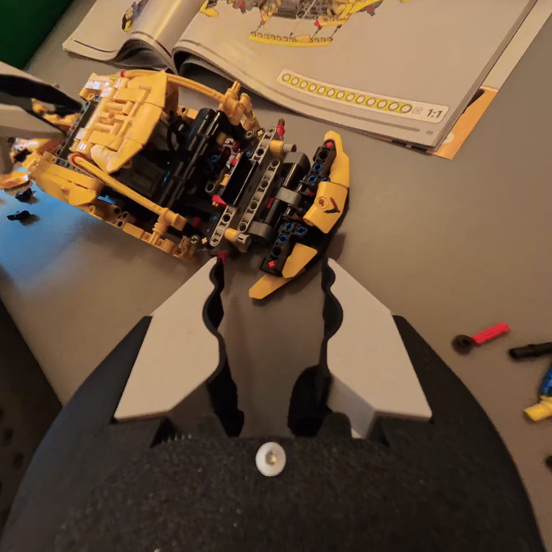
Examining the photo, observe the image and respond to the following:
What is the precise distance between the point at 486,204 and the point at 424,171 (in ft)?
0.126

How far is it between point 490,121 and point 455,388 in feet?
0.539

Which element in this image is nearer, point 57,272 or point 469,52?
point 469,52

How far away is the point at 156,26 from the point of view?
23.9 cm

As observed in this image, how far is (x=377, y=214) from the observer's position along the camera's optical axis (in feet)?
0.516

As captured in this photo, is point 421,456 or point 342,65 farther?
point 342,65

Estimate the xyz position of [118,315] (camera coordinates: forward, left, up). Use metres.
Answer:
(0.205, 0.129, -0.033)

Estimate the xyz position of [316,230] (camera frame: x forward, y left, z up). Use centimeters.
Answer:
(15.5, -2.4, 2.7)

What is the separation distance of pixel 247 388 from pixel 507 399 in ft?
0.428

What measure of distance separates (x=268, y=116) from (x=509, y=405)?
0.788 feet

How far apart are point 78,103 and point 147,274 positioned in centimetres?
16.4

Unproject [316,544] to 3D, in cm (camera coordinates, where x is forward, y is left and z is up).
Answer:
(3.8, -0.6, -4.2)

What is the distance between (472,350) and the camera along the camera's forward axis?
0.400 feet

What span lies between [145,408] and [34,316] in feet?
0.874

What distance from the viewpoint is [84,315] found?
0.217 m

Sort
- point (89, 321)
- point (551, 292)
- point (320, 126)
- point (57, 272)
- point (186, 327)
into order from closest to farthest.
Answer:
point (186, 327), point (551, 292), point (320, 126), point (89, 321), point (57, 272)

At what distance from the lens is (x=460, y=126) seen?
0.154 m

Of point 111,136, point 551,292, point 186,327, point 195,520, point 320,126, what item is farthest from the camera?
point 320,126

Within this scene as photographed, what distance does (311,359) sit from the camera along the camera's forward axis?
0.146 m

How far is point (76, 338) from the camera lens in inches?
8.36

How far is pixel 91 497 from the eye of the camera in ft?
0.142

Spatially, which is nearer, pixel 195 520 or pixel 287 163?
pixel 195 520

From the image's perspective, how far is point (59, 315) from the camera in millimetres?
227
